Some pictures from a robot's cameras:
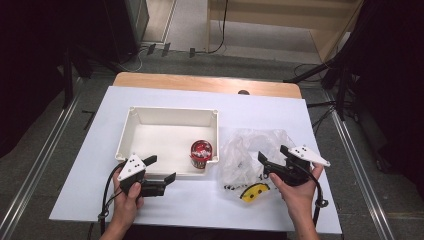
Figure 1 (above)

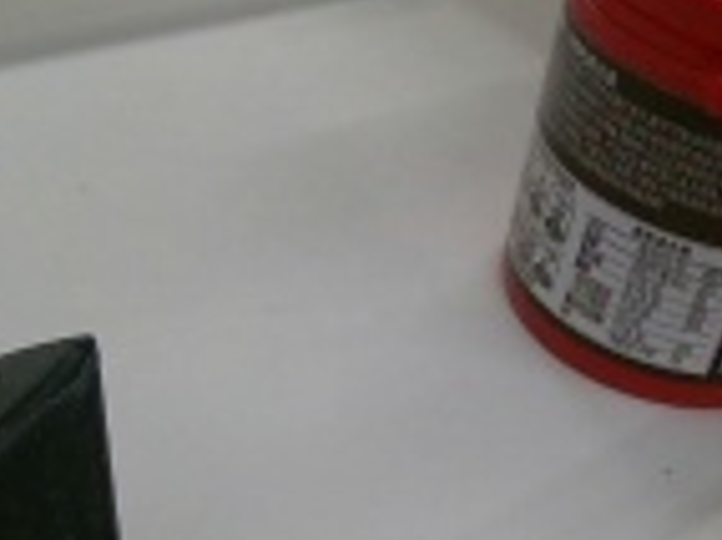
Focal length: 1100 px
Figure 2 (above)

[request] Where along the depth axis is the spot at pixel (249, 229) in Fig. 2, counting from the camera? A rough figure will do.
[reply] approx. 22 centimetres
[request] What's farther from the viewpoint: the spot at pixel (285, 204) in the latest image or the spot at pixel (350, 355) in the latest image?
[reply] the spot at pixel (285, 204) in the latest image
